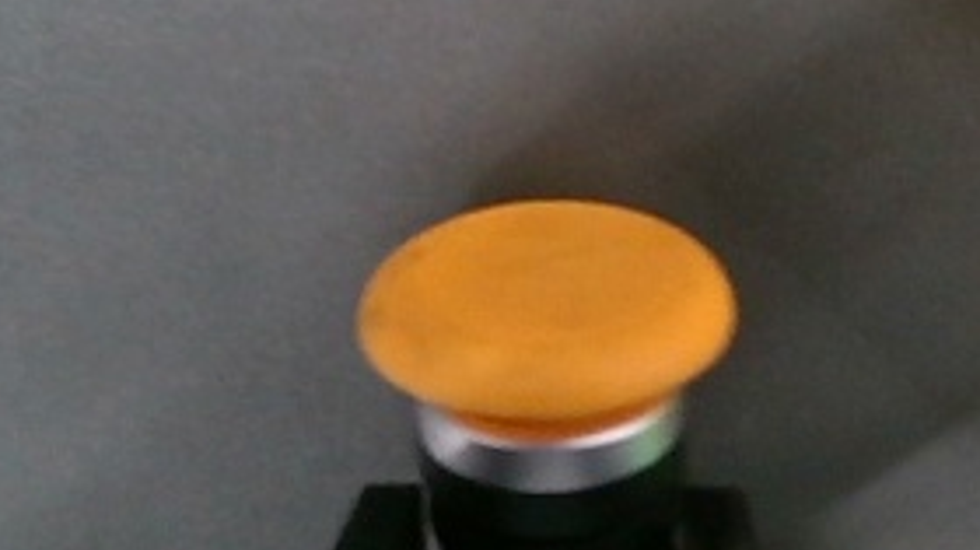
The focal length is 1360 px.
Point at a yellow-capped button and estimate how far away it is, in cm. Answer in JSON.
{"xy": [544, 320], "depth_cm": 13.4}
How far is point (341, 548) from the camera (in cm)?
14.4
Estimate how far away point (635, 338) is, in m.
0.133
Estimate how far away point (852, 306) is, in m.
0.164
